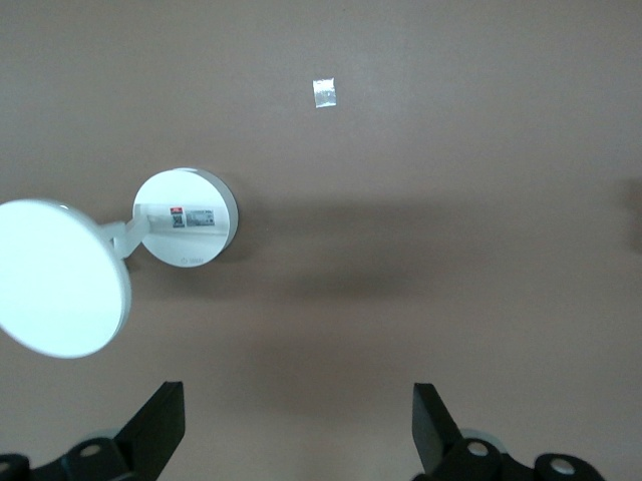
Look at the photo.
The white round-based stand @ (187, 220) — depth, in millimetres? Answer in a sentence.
I'd estimate 467 millimeters.
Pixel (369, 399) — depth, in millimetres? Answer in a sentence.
I'd estimate 553 millimeters.
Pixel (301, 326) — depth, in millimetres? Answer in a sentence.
I'd estimate 527 millimeters.
